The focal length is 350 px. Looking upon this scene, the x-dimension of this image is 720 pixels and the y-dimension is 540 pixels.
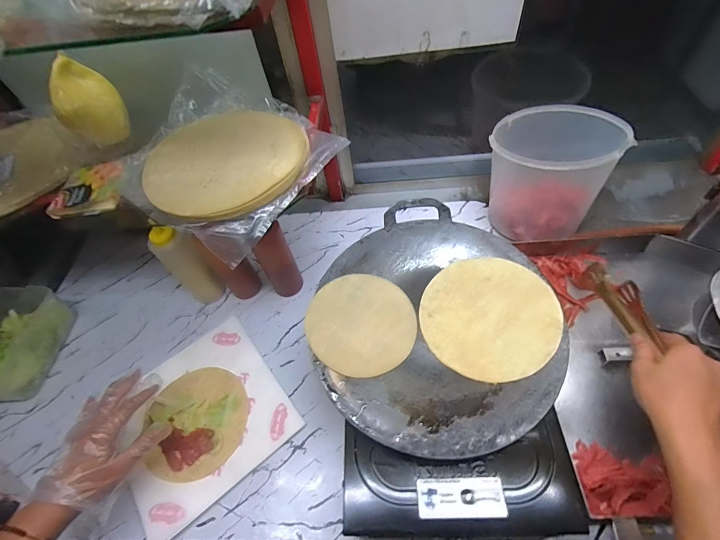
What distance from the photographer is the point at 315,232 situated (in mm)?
805

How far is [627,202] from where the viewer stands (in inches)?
29.13

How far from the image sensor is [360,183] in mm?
841

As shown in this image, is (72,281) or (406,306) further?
(72,281)

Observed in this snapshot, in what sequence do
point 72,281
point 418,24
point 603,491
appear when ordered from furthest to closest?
point 72,281
point 418,24
point 603,491

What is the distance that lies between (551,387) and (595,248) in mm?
350

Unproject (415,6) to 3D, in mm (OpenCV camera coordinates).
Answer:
(84, -402, 539)

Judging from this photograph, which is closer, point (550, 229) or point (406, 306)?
point (406, 306)

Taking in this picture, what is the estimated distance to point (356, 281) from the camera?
0.539m

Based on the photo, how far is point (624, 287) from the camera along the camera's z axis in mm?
567

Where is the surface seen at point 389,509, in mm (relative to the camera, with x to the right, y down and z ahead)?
(34, 276, 406)

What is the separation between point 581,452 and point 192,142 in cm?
67.1

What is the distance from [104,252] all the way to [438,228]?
758mm

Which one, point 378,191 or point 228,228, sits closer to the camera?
point 228,228

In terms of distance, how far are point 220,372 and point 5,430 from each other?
353mm

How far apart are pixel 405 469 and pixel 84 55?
835mm

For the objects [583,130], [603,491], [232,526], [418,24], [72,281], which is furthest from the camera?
[72,281]

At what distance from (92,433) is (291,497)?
0.888 ft

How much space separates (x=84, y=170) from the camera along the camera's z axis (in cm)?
52.9

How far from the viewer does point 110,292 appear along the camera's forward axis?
29.54 inches

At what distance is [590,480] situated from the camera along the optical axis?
43.0 centimetres

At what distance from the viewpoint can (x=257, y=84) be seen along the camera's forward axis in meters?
0.626

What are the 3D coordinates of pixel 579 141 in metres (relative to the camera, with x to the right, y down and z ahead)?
(0.406, -0.239, 0.654)
